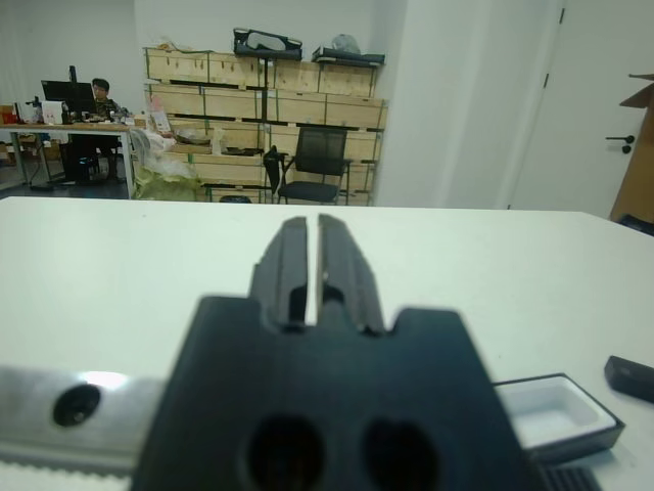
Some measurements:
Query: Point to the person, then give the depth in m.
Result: (99, 92), 2.7m
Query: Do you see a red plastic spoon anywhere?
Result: Nope
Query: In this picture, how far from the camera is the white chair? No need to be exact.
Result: I can't find the white chair in this picture.
